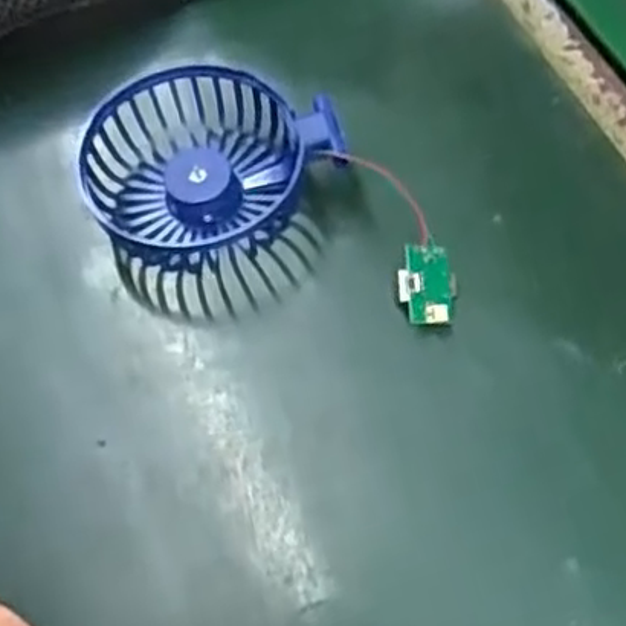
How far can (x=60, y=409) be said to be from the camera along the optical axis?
37.0 centimetres

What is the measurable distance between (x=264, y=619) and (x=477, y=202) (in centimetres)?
19.0

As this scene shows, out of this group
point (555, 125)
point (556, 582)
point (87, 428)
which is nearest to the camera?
point (556, 582)

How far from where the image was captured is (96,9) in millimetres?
430

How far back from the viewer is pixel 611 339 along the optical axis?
0.37 m

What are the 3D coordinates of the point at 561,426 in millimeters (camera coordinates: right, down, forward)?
(94, 43, 352)

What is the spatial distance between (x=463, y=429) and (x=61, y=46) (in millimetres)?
241

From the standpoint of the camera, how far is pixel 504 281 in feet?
1.26

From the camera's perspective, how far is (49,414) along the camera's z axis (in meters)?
0.37

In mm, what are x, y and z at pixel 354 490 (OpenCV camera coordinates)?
(16, 66, 351)

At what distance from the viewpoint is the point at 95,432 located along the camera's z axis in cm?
36.5

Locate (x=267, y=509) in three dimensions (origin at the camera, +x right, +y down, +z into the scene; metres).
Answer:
(-0.016, 0.072, 0.347)

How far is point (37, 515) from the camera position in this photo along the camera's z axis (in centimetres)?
34.9

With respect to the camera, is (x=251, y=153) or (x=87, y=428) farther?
(x=251, y=153)

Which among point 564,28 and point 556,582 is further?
point 564,28

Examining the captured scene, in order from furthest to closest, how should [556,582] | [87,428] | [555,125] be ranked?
[555,125], [87,428], [556,582]

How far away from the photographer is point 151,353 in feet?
1.25

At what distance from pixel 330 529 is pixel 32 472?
0.11m

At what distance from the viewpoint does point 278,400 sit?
1.204 feet

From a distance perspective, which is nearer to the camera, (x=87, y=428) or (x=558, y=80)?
(x=87, y=428)

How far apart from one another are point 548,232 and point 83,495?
21.1 centimetres

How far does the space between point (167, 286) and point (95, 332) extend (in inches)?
1.32
